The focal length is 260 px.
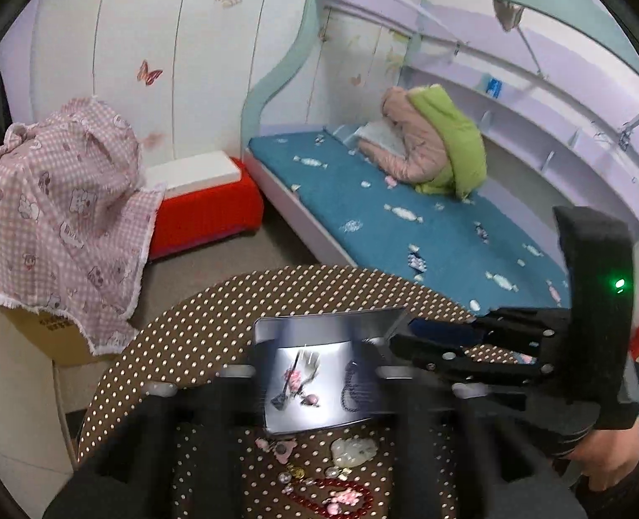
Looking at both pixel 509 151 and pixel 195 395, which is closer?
pixel 195 395

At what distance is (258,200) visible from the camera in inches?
47.87

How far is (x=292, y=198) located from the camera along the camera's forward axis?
999mm

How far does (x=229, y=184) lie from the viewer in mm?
1081

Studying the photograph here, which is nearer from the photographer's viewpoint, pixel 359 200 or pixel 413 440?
pixel 413 440

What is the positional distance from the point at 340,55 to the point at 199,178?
3.574 ft

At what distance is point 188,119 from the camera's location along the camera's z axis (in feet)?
3.317

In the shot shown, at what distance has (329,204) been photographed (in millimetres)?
954

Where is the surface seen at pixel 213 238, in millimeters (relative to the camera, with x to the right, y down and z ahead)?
(-524, -105, 1190)

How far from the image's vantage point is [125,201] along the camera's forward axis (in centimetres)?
80.1

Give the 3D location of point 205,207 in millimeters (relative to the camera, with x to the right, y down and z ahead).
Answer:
(-510, -231, 1050)

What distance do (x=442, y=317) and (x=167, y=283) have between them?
1138 millimetres

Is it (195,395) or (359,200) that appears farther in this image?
(359,200)

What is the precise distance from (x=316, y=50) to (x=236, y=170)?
843 mm

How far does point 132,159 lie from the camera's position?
2.406ft

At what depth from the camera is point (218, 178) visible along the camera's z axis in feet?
3.422

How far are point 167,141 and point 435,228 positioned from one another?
132.5cm

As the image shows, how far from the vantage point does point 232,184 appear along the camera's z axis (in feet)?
3.549

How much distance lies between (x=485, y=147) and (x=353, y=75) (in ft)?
3.121

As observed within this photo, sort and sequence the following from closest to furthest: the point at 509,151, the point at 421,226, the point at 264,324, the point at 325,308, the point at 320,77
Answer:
the point at 264,324 < the point at 325,308 < the point at 421,226 < the point at 509,151 < the point at 320,77

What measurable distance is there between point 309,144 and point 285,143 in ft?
0.459

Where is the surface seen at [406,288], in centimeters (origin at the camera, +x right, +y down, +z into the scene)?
(12.0, 4.0, 33.9)

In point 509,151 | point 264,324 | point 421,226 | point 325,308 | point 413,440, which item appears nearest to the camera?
point 413,440
